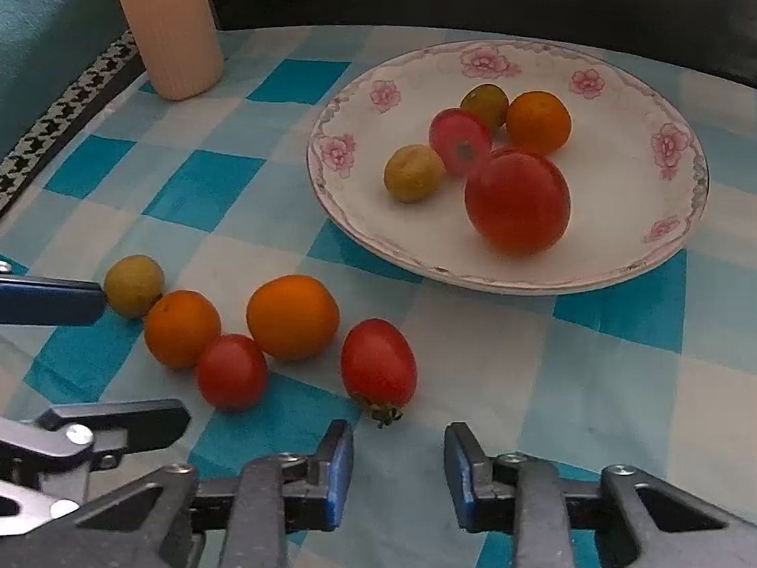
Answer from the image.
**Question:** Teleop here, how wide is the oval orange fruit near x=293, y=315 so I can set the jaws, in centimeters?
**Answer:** 3.3 centimeters

